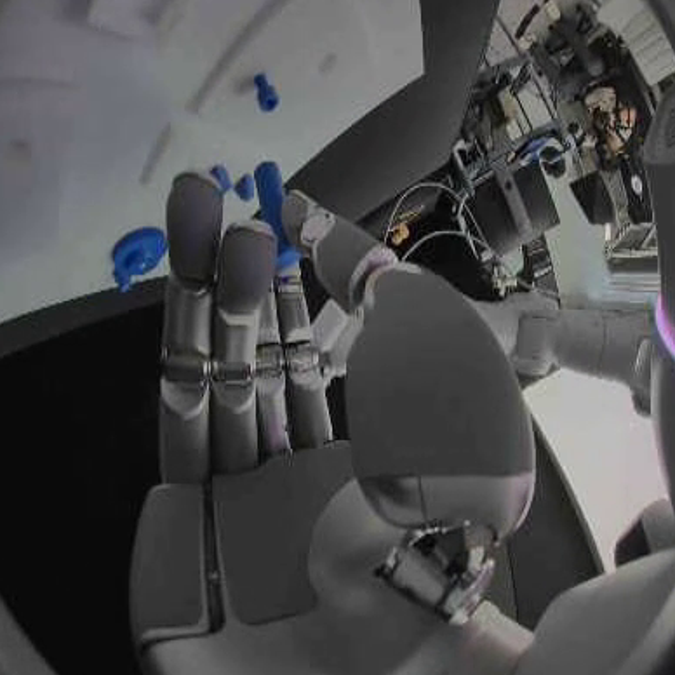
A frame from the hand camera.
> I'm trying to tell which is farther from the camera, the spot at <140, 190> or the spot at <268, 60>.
The spot at <140, 190>
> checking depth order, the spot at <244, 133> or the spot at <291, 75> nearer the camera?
The spot at <291, 75>
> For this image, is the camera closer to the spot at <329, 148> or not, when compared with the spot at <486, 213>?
Yes
